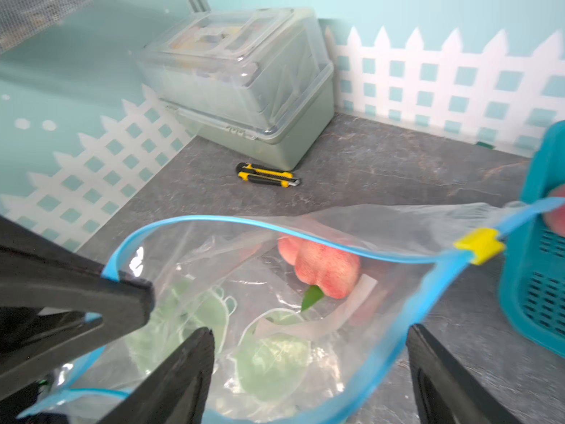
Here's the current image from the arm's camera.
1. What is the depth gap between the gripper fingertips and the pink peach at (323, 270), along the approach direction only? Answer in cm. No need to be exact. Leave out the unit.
19
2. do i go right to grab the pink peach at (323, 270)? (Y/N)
Y
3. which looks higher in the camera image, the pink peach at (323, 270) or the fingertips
the pink peach at (323, 270)
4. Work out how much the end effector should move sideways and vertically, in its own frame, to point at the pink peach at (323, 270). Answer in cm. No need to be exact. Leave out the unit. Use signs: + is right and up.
(2, -12)
